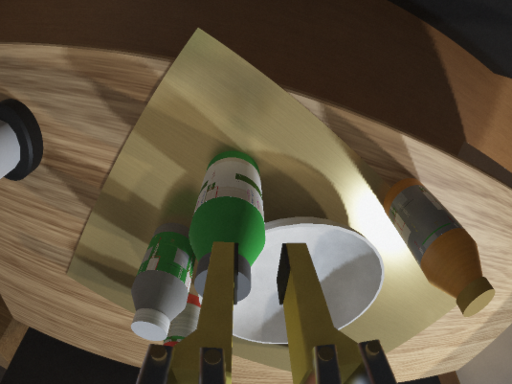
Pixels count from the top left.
Move the end effector until it points at the bowl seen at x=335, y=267 — how far in each direction, sideways and vertical? Answer: About 10.3 cm to the right and 14.1 cm down.
Give the straight-line distance between the bottle seen at x=163, y=282 and the tool tip. Answer: I'd put it at 12.5 cm.
Is the arm lined up on the bottle seen at x=229, y=215, give or take 2.8 cm? Yes or no? Answer: Yes.
Is it an upward or downward move in the gripper's image to point at the point at x=271, y=106? Answer: Needs to go up.
Relative move from jaws to the point at x=100, y=291? Answer: 20.8 cm to the left, 21.6 cm down and 14.2 cm forward to get there.
